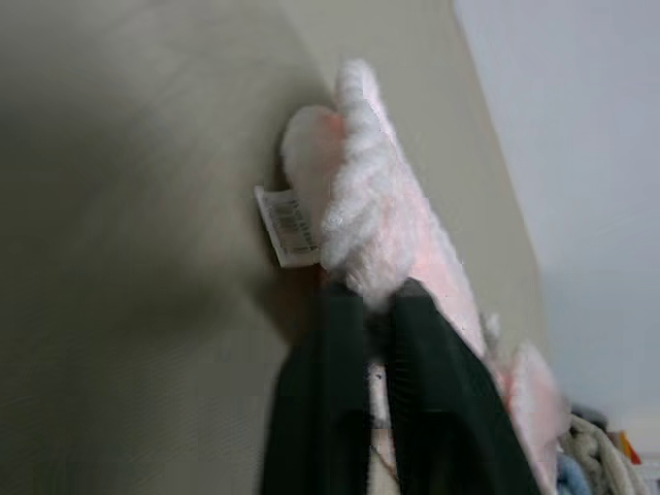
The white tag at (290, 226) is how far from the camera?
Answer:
11.8 centimeters
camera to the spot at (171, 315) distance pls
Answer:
8.9 centimeters
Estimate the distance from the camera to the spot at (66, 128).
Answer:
7.6 centimeters
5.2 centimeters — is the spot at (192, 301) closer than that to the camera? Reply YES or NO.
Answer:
NO
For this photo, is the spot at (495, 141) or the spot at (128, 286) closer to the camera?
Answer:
the spot at (128, 286)
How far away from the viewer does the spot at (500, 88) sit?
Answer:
64.8 centimeters
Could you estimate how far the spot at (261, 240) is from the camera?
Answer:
11.5 centimeters
